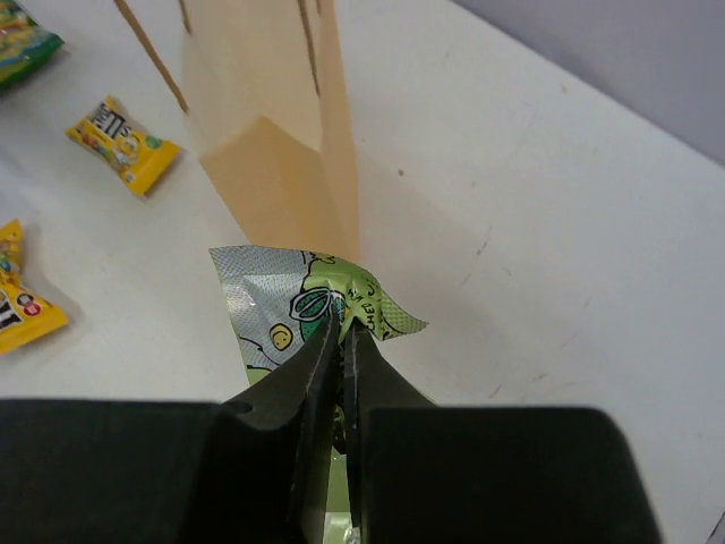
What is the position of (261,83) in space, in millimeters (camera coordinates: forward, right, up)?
(235, -54, 104)

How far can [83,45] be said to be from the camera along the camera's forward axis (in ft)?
1.719

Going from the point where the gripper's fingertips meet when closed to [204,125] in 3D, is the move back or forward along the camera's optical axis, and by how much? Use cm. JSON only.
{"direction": "forward", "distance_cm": 9.0}

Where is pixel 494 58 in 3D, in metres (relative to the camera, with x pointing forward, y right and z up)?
(0.495, 0.148, 0.248)

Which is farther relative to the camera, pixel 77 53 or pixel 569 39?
pixel 77 53

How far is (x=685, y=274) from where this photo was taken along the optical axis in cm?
40.7

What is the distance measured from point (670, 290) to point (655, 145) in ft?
0.517

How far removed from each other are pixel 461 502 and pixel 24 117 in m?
0.635

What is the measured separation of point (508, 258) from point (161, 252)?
0.335 metres

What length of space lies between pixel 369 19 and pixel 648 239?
39.0 centimetres

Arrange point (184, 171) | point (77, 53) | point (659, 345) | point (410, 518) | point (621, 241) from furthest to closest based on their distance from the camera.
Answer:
point (77, 53), point (184, 171), point (621, 241), point (659, 345), point (410, 518)

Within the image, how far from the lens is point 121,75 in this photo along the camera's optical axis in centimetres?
50.8

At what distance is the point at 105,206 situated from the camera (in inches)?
17.80

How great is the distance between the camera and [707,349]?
0.384 m

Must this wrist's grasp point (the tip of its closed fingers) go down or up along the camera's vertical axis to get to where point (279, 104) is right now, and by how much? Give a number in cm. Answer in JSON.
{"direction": "up", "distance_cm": 10.9}

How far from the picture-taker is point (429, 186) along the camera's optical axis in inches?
17.53

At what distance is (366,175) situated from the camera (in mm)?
452

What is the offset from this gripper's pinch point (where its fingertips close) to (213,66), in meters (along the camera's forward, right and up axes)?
(0.089, -0.075, 0.132)

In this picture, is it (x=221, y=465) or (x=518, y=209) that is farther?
(x=518, y=209)

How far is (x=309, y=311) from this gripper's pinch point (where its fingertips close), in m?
0.013

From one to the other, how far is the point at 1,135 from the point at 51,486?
2.027ft

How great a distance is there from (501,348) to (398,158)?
0.706 feet

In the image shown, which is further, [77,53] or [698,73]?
[77,53]

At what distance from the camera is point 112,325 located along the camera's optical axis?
411 millimetres

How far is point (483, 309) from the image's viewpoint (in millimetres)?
403

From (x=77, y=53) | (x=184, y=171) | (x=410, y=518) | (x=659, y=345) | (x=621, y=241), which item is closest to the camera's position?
(x=410, y=518)

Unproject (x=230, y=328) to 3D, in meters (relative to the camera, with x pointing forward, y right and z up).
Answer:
(0.406, -0.121, -0.045)
